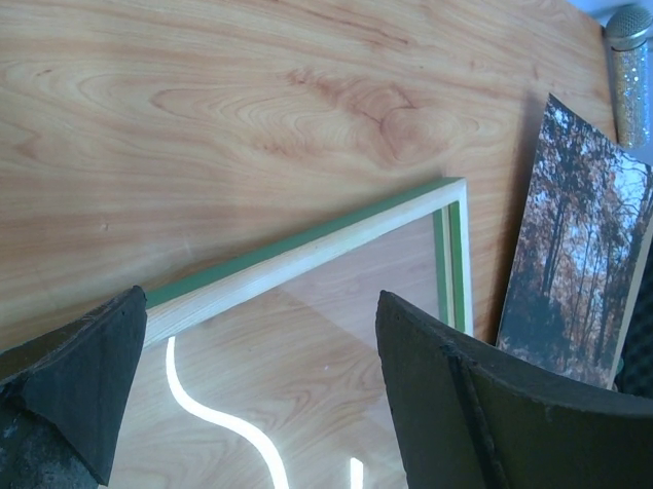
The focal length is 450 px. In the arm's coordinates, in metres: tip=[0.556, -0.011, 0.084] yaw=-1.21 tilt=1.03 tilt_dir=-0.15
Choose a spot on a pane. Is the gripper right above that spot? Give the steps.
Pane: pixel (278, 365)
Spot straight below the gripper: (167, 278)
Offset right in the picture ≈ 0.075 m
Offset up in the picture ≈ -0.056 m
Picture right, in the arm's axes = (cos(yaw), sin(yaw)) = (cos(-1.21), sin(-1.21)) = (0.353, -0.936)
Picture up, in the arm's axes = (-sin(yaw), cos(yaw)) = (0.936, 0.353)
Move = offset right × picture right + offset up × picture up = 0.075 × (0.353, -0.936) + (-0.056) × (0.936, 0.353) = (-0.026, -0.090) m
New position = tip + move = (0.556, -0.011) + (-0.026, -0.090) = (0.530, -0.101) m
Length of the move = √((-0.026)² + (-0.090)²) = 0.094 m
Lined up (within 0.02 m)? 0.094 ≥ 0.02, so no
